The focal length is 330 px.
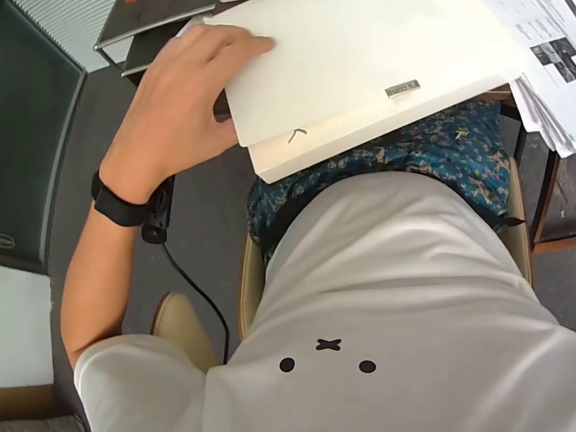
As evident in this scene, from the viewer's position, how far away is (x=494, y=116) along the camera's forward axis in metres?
0.52

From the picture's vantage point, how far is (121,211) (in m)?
0.27

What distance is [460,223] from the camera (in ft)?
1.03

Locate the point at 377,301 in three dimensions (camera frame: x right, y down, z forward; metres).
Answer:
(0.072, 0.071, 0.260)

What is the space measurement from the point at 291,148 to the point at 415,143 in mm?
290

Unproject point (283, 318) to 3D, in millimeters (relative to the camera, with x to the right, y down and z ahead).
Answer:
(-5, 87, 274)

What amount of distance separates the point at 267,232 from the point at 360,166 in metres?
0.18

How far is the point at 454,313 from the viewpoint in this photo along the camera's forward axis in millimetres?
228

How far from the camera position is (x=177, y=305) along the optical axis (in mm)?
366

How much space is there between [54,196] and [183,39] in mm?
1781

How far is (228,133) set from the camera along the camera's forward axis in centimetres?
28.5

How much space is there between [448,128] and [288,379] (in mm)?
485

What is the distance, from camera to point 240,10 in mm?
358

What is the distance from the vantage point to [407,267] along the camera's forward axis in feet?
0.92

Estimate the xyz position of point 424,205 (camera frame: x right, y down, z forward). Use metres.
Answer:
(0.142, -0.009, 0.326)

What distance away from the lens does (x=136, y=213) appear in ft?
0.93
